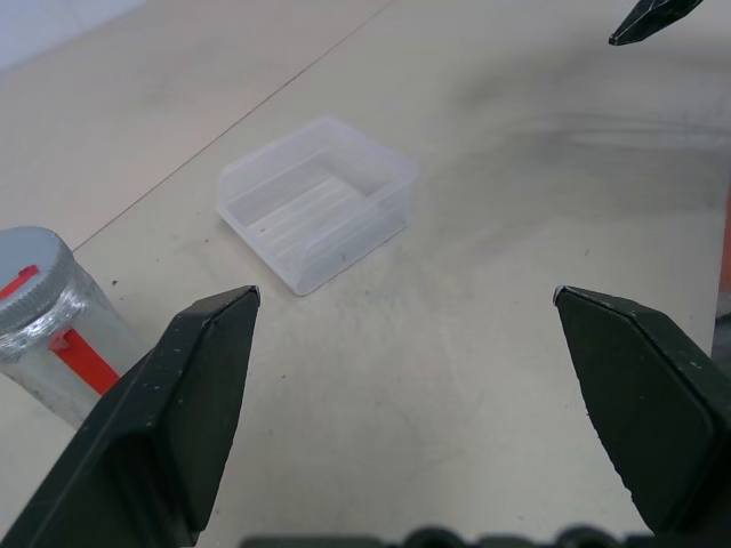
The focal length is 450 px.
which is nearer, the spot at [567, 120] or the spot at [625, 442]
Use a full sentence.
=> Looking at the spot at [567, 120] and the spot at [625, 442], what sits nearer the lens is the spot at [625, 442].
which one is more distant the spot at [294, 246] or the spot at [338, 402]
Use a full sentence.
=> In this photo, of the spot at [294, 246] and the spot at [338, 402], the more distant one is the spot at [294, 246].
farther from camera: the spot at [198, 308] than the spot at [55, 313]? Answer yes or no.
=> no
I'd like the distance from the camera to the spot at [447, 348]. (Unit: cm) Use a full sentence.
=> By my estimate, the spot at [447, 348] is 25.7 cm from the camera.
